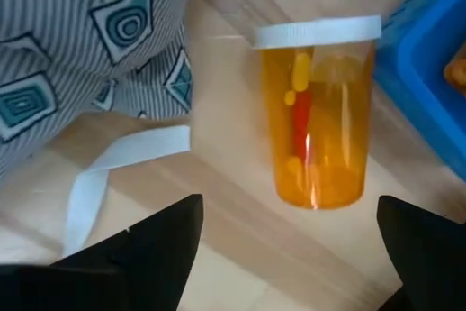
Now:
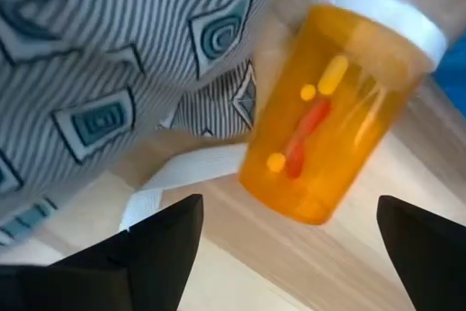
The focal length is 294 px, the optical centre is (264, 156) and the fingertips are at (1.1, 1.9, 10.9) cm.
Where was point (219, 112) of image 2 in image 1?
[152, 95]
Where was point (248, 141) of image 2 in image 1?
[188, 123]
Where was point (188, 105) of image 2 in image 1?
[122, 88]
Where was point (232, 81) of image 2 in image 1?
[164, 66]
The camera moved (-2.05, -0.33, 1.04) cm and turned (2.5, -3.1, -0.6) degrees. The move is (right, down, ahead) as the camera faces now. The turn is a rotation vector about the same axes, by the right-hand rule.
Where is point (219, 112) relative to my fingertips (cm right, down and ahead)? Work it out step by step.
In image 1: (152, 95)
Lens distortion: small
With the camera's turn undone = (152, 95) rotated by (-2.5, 3.1, 0.6) degrees = (171, 108)
Disparity in x = 171 − 219 = -48 px
Pixels from centre = 171 − 264 = -93 px
Depth = (focal length × move right − pixels from centre × move ahead) ÷ disparity = (294 × (-2.05) − (-93) × 1.04) ÷ (-48) = (-602.7 − (-96.72)) ÷ (-48) = -505.98 ÷ (-48) = 10.5 cm
Right of the camera = (x − centre x) × depth ÷ focal length = (219 − 264) × 10.5 ÷ 294 = -1.6 cm
Down from the camera = (y − centre y) × depth ÷ focal length = (112 − 156) × 10.5 ÷ 294 = -1.6 cm
From the fingertips = (right, down, depth) − fingertips = (-1.6, -1.6, 10.5) − (1.1, 1.9, 10.9) = (-2.7, -3.5, -0.4) cm
Would the fingertips close on that exact spot? no
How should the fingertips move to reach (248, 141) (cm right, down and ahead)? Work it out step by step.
In image 1: (188, 123)
Lens distortion: small
With the camera's turn undone = (188, 123) rotated by (-2.5, 3.1, 0.6) degrees = (205, 136)
Disparity in x = 205 − 248 = -43 px
Pixels from centre = 205 − 264 = -59 px
Depth = (focal length × move right − pixels from centre × move ahead) ÷ disparity = (294 × (-2.05) − (-59) × 1.04) ÷ (-43) = (-602.7 − (-61.36)) ÷ (-43) = -541.34 ÷ (-43) = 12.6 cm
Right of the camera = (x − centre x) × depth ÷ focal length = (248 − 264) × 12.6 ÷ 294 = -0.7 cm
Down from the camera = (y − centre y) × depth ÷ focal length = (141 − 156) × 12.6 ÷ 294 = -0.6 cm
From the fingertips = (right, down, depth) − fingertips = (-0.7, -0.6, 12.6) − (1.1, 1.9, 10.9) = (-1.8, -2.5, 1.7) cm
Would the fingertips close on that exact spot? no
